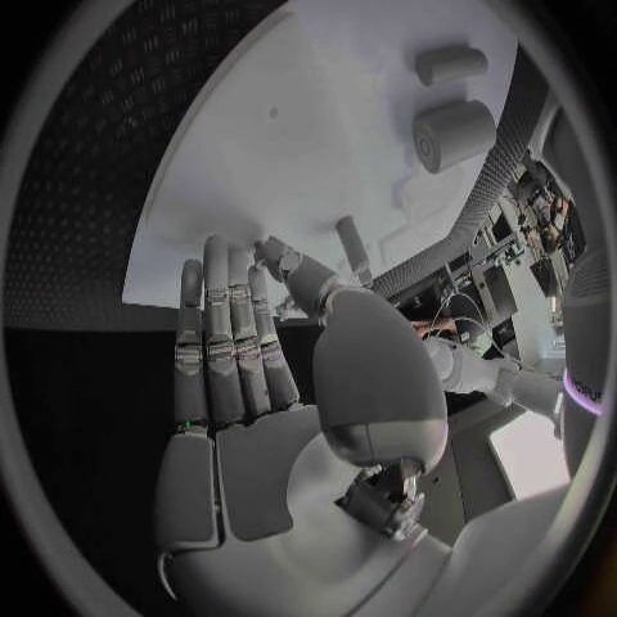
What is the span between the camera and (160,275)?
124 millimetres

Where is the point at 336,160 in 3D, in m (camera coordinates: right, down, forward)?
(0.021, -0.080, 0.101)

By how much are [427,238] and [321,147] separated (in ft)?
0.923

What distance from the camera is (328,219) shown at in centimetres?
15.3

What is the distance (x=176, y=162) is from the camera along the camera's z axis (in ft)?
0.212

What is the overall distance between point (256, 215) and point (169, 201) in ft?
0.207

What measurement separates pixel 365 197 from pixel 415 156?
5.5cm

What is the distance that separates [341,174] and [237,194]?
2.96 inches

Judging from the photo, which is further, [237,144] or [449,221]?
[449,221]

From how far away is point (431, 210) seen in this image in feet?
0.598

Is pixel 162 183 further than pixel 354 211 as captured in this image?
No

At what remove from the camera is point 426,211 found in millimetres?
181

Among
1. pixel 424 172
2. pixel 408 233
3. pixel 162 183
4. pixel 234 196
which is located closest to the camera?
pixel 162 183

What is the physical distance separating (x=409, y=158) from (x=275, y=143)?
11.1 centimetres

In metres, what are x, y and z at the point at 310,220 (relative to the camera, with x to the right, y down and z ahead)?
(0.005, -0.062, 0.148)

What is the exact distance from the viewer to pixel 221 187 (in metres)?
0.090

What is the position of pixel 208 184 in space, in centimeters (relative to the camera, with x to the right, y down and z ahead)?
(-5.8, -5.9, 8.5)

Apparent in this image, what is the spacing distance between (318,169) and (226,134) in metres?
0.062

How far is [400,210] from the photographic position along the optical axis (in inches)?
6.68

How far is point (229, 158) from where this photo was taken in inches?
3.06

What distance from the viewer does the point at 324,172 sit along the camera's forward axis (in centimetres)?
10.8

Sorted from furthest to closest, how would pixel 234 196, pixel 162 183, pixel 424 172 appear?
1. pixel 424 172
2. pixel 234 196
3. pixel 162 183

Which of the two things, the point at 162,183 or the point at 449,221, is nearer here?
the point at 162,183
